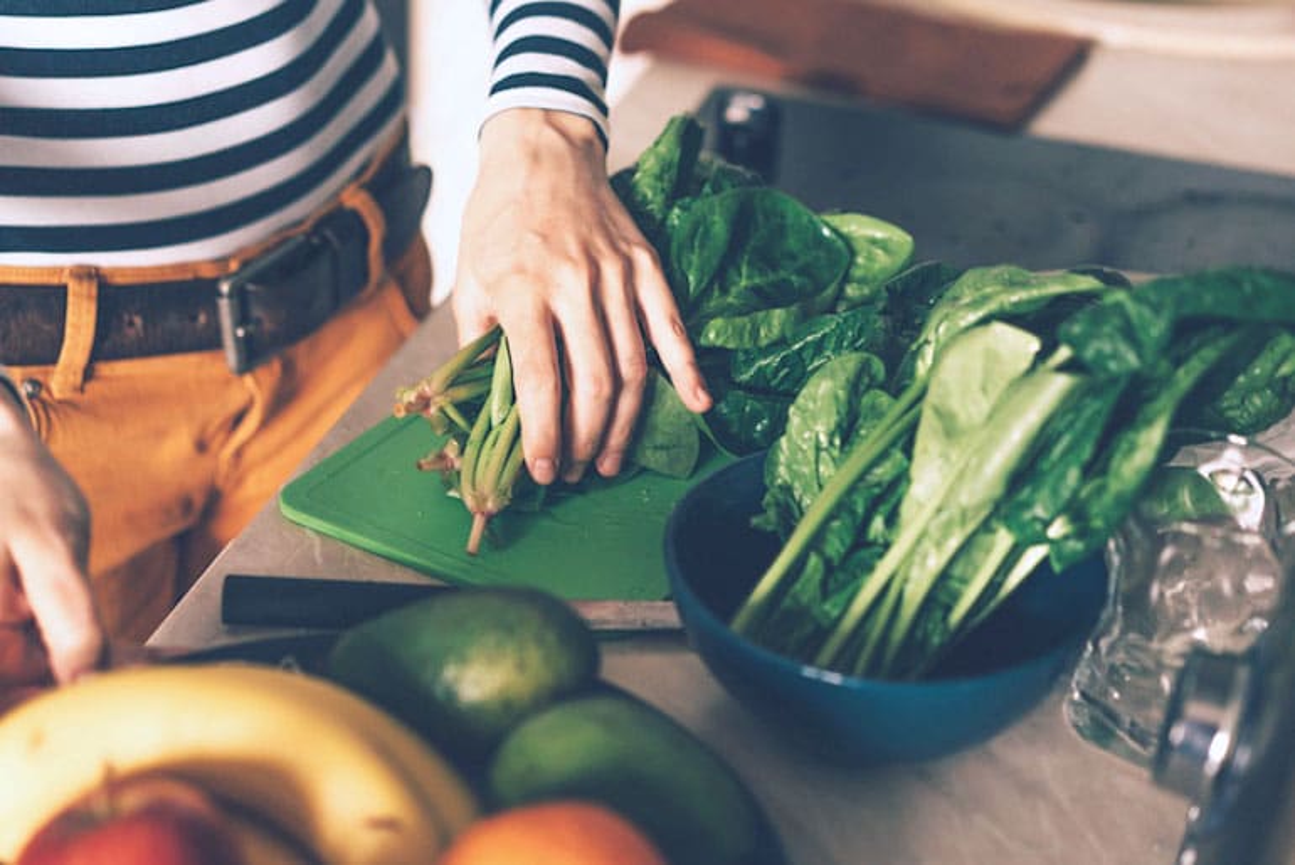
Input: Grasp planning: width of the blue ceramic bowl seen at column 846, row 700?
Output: 16.5 cm
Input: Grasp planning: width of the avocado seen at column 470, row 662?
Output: 6.6 cm
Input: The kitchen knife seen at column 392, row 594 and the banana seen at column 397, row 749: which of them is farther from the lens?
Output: The kitchen knife
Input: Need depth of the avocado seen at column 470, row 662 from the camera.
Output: 74.8 cm
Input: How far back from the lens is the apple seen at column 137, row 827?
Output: 60.2 cm
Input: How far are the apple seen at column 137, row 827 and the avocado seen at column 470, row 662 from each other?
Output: 17.5 cm
